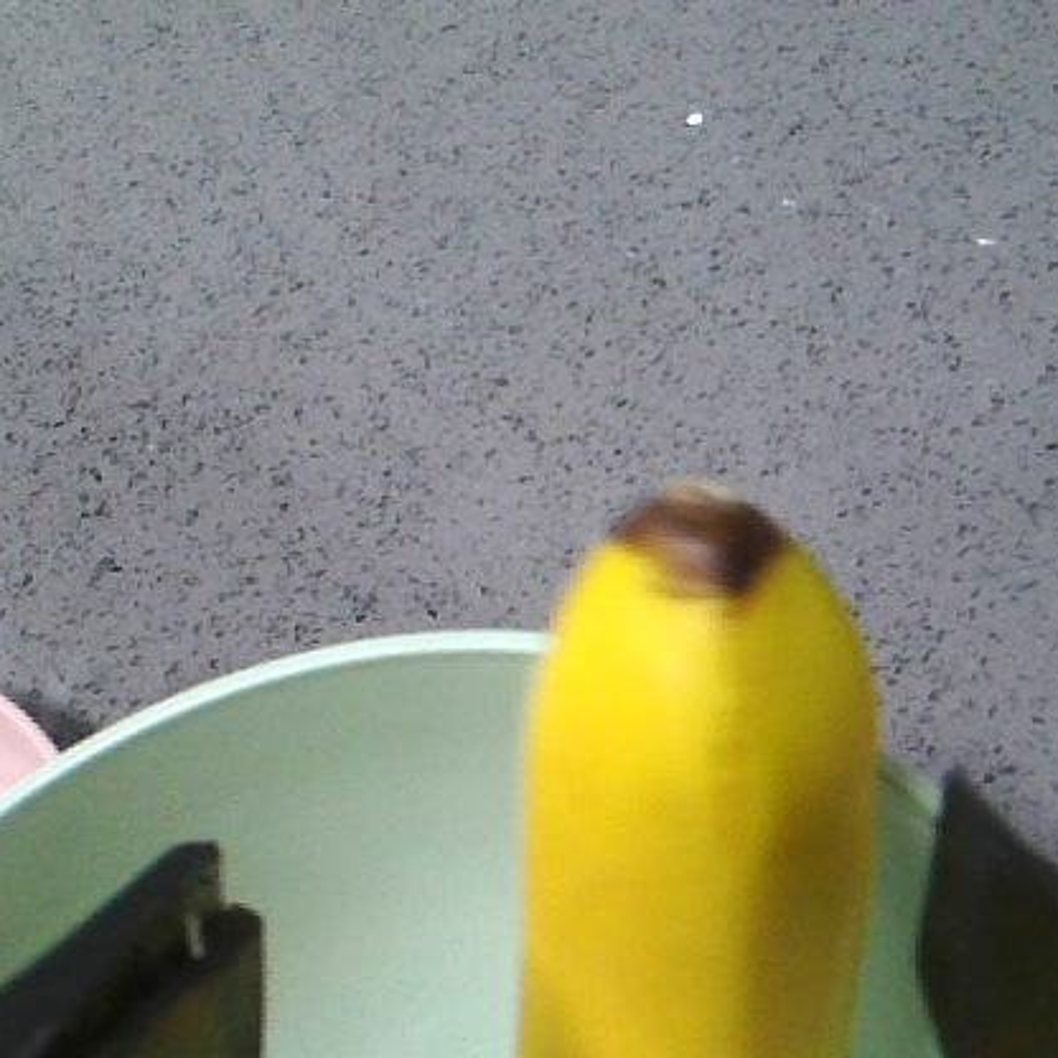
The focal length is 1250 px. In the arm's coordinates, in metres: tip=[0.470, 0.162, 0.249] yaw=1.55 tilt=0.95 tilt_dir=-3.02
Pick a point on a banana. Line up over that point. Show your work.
Banana: pixel (705, 868)
Where the gripper would land: (590, 927)
Offset right in the image: about 0.012 m
Offset up in the image: about 0.002 m
Image right, in the arm's axes = (cos(yaw), sin(yaw)) = (cos(1.55), sin(1.55)) = (0.021, 1.000)
Image up, in the arm's axes = (-sin(yaw), cos(yaw)) = (-1.000, 0.021)
Move = offset right * image right + offset up * image up = 0.012 * (0.021, 1.000) + 0.002 * (-1.000, 0.021) = (-0.002, 0.012) m
Target = tip + move = (0.470, 0.162) + (-0.002, 0.012) = (0.468, 0.174) m
Length of the move = sqrt((-0.002)^2 + 0.012^2) = 0.012 m
Lined up already (within 0.02 m)? 0.012 < 0.02, so yes
